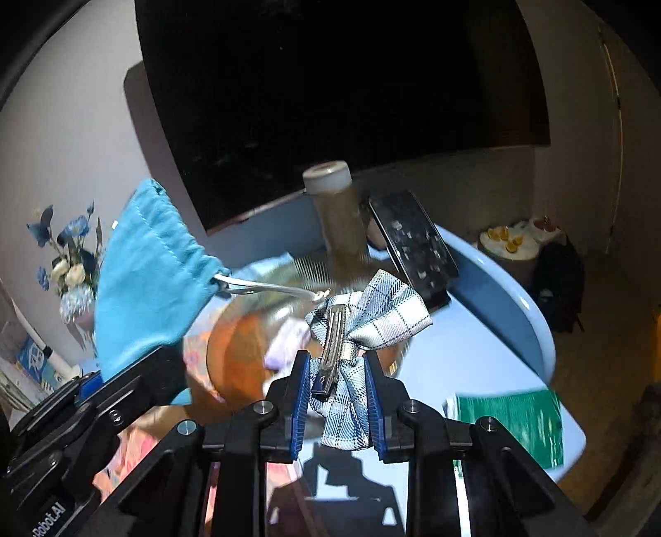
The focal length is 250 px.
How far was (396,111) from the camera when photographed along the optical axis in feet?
1.165

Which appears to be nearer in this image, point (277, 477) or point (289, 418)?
point (289, 418)

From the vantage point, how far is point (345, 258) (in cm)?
40.8

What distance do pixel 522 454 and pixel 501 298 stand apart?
0.875 feet

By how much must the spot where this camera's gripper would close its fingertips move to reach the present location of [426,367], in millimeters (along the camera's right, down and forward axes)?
(111, 54, 157)

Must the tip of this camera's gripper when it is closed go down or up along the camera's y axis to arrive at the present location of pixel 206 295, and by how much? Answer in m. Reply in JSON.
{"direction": "up", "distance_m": 0.035}

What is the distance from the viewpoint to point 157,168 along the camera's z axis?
36.4cm

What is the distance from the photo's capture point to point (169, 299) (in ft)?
0.299

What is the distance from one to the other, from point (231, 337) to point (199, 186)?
240 mm

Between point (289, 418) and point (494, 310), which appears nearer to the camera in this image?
point (289, 418)

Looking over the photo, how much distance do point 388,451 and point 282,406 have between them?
0.127 feet

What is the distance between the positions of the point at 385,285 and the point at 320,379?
5.8 cm

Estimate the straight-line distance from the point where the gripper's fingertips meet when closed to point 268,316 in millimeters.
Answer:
306

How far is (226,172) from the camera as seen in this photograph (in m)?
0.338

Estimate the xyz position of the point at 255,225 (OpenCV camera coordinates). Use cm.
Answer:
(-16.3, -14.1, 50.4)

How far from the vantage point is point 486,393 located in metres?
0.234

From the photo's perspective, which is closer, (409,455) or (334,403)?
(409,455)

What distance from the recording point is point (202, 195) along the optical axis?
34.3cm

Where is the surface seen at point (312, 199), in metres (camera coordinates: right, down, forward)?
(-0.030, -0.138, 0.360)

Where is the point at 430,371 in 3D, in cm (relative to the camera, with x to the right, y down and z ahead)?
(11.6, 9.5, 28.0)

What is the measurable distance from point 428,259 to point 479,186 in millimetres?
498

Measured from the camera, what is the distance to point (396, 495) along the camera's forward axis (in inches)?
7.13

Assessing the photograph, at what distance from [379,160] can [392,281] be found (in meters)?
0.355

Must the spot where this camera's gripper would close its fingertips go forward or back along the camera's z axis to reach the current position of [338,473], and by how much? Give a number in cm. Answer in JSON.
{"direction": "forward", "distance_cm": 8.3}

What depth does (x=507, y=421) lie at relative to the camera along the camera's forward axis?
0.619 ft

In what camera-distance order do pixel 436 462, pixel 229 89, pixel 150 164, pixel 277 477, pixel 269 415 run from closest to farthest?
pixel 436 462 → pixel 269 415 → pixel 277 477 → pixel 229 89 → pixel 150 164

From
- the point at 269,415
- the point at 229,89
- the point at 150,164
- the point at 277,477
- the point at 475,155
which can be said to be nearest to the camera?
the point at 269,415
